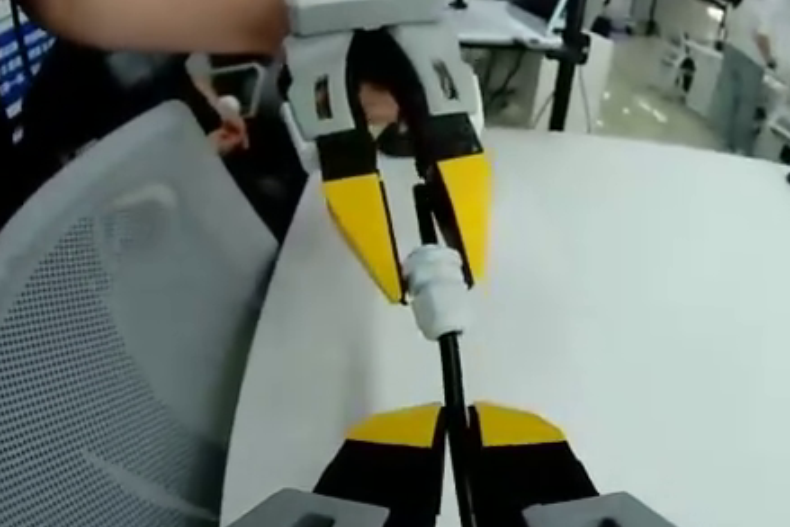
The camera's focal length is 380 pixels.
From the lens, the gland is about 127 mm away.
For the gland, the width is 22 mm.
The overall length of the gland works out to 31 mm.
